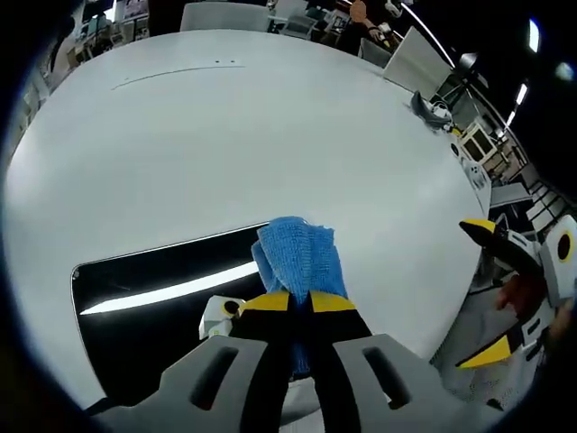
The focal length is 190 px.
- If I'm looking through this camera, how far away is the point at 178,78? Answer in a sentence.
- The z-distance from the camera to the point at 178,78 is 22.9cm.
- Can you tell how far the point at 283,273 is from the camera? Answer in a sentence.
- The distance from the camera to the point at 283,273 is 12.3cm.
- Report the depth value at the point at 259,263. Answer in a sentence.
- Relative to the camera, the point at 259,263 sits at a depth of 13.2cm.
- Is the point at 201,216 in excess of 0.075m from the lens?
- Yes
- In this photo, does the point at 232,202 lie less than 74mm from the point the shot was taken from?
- No
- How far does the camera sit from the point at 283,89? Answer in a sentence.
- In camera coordinates, the point at 283,89 has a depth of 28.8cm.
